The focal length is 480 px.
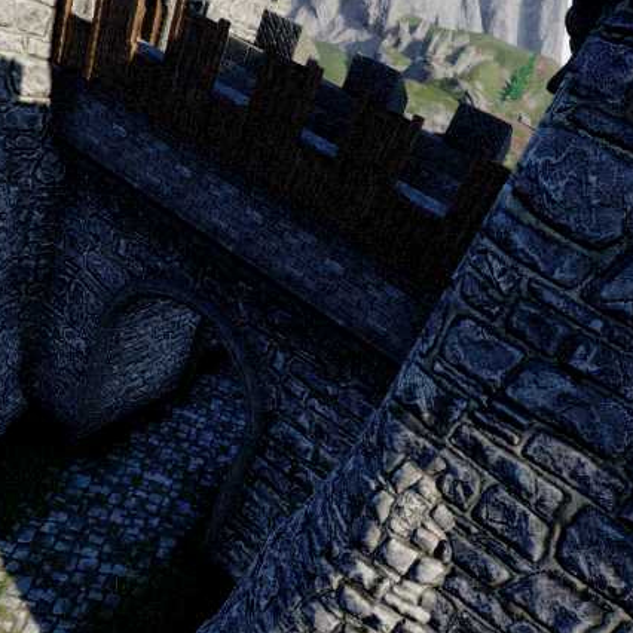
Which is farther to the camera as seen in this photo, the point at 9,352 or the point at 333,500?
the point at 9,352

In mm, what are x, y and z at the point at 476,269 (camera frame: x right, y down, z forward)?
(1571, -460, 4474)

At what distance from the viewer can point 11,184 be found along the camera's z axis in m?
11.2

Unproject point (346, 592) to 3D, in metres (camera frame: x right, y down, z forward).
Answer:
(0.41, 3.31, 6.03)

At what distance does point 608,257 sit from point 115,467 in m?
14.5

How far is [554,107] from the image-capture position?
3.83 metres

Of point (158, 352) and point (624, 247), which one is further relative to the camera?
point (158, 352)

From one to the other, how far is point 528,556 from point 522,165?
3.99 metres

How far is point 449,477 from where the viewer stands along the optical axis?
518cm

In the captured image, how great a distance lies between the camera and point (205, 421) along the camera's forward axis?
17.3 meters

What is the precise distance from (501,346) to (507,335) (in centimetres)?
14

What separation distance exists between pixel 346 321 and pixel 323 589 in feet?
13.4

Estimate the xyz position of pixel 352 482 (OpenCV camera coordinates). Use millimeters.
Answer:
(474, 1975, 5882)

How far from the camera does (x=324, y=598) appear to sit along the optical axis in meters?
6.25

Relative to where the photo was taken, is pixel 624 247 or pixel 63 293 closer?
pixel 624 247

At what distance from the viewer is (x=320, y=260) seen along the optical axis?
28.0 ft

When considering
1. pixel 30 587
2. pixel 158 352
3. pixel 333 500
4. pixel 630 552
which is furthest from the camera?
pixel 158 352

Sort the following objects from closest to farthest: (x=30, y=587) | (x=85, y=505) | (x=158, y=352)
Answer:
1. (x=30, y=587)
2. (x=85, y=505)
3. (x=158, y=352)

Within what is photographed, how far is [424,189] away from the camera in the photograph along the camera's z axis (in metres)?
10.8

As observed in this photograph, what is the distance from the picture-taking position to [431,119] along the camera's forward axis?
49.5 meters

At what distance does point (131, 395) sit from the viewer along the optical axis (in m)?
15.9

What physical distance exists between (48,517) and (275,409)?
6811 mm

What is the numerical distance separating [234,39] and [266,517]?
12.1 m
